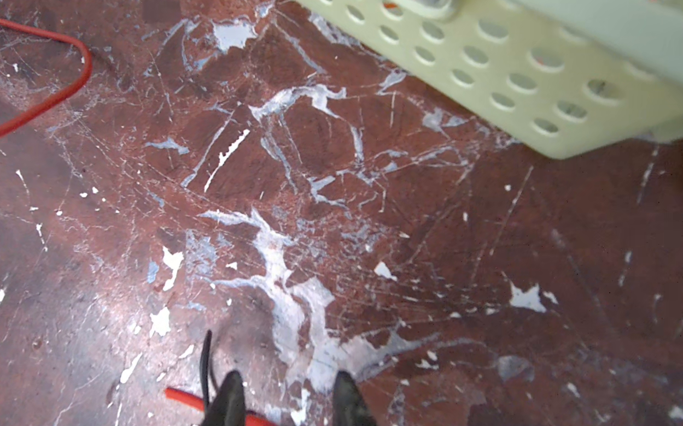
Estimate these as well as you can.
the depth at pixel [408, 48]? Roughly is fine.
It's about 13 centimeters away.
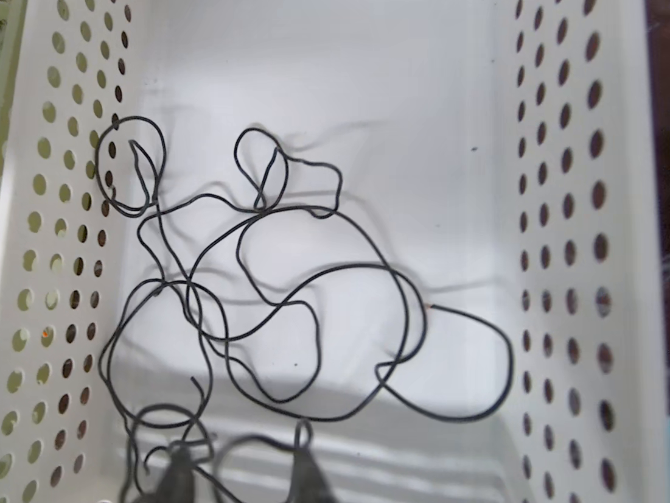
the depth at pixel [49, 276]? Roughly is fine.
It's about 15 centimeters away.
